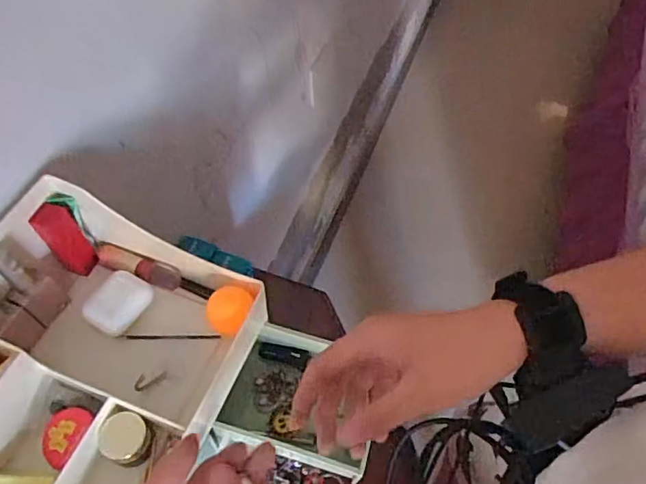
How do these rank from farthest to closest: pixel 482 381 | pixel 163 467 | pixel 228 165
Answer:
pixel 228 165 → pixel 482 381 → pixel 163 467

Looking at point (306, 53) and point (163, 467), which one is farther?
point (306, 53)

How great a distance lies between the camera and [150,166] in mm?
658

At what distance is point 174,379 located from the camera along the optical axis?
0.42 m

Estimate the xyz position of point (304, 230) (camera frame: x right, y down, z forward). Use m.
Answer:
(-0.043, -0.027, 1.270)

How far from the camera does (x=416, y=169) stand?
2.05 metres

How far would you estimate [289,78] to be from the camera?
0.91m

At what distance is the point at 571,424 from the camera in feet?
1.08

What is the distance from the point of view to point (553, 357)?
0.32 meters

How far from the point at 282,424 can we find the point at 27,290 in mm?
234

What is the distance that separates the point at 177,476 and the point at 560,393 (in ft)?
0.74

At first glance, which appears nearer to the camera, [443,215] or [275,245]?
[275,245]

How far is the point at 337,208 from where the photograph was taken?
5.056 ft

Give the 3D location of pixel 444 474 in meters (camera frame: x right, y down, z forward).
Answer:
(0.144, 0.276, 0.636)

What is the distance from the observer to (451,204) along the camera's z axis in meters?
2.14

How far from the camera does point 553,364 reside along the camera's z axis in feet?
1.06

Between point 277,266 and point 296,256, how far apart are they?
0.07 metres

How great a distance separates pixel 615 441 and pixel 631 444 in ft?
0.05

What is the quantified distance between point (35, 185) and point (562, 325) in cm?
39.3

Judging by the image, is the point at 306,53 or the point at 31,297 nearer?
the point at 31,297

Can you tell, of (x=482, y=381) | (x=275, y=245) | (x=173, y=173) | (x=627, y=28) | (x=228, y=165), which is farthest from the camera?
(x=627, y=28)

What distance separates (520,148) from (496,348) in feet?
6.92

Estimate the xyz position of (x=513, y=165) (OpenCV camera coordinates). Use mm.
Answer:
(796, -321, 2232)
